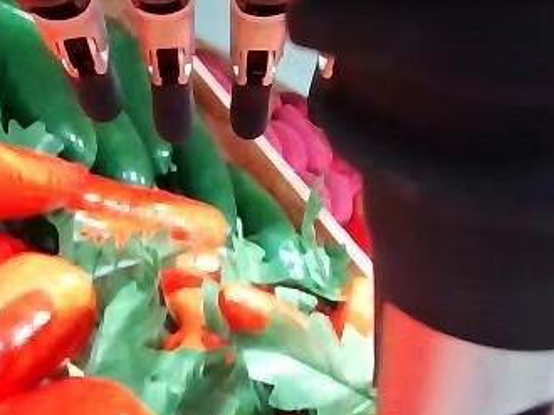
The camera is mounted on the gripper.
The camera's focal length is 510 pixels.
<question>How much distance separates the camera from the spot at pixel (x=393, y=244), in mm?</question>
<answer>roughly 74mm</answer>
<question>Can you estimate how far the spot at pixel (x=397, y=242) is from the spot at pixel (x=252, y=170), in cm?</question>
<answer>roughly 35.4cm</answer>
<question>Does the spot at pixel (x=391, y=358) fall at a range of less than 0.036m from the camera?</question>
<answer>no</answer>
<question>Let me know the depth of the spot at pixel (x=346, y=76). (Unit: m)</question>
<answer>roughly 0.067m</answer>
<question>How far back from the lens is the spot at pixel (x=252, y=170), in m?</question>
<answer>roughly 0.424m</answer>
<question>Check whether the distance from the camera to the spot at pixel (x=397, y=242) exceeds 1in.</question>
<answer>yes</answer>
